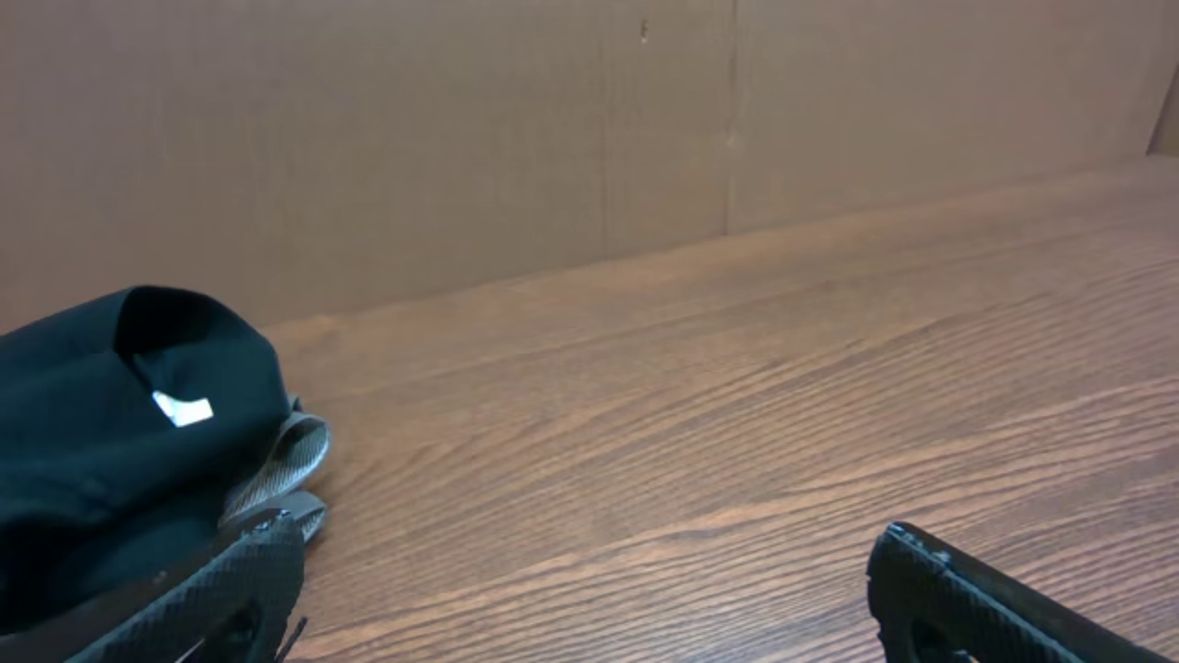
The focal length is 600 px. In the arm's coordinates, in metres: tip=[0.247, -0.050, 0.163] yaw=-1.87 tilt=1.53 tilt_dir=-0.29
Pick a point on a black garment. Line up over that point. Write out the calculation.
Black garment: pixel (116, 479)
Where the gripper would land: below the image
Offset right in the image ≈ -0.182 m
Offset up in the image ≈ 0.099 m
Image right, in the arm's axes = (cos(yaw), sin(yaw)) = (cos(-1.87), sin(-1.87)) = (-0.295, -0.956)
Image up, in the arm's axes = (-sin(yaw), cos(yaw)) = (0.956, -0.295)
Move = offset right × image right + offset up × image up = -0.182 × (-0.295, -0.956) + 0.099 × (0.956, -0.295) = (0.148, 0.145) m
New position = tip + move = (0.247, -0.050) + (0.148, 0.145) = (0.395, 0.095) m
Distance to move = √(0.148² + 0.145²) = 0.207 m
Already lined up (within 0.02 m)? 0.207 ≥ 0.02, so no
